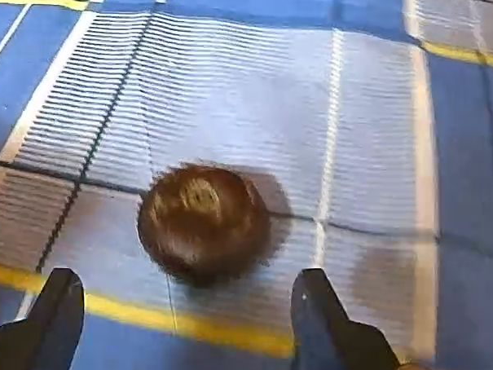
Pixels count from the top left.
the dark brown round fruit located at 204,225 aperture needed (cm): 4.1
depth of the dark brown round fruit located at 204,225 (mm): 155
